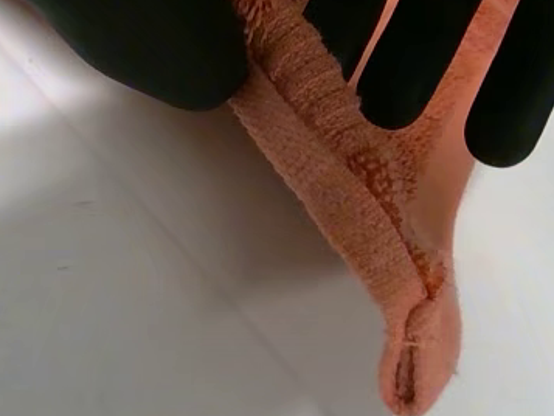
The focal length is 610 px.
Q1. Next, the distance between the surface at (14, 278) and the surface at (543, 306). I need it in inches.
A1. ~5.5 inches.

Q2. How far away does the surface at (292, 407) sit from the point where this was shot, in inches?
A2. ~5.0 inches.

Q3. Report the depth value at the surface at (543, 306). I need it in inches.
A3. ~6.9 inches.

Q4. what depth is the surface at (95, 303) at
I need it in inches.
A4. ~4.7 inches.

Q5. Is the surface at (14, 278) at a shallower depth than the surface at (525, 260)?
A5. Yes.

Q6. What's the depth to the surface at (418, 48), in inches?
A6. ~4.7 inches.

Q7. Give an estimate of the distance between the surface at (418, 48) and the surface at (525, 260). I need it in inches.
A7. ~3.6 inches.

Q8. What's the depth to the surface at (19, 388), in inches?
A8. ~4.3 inches.

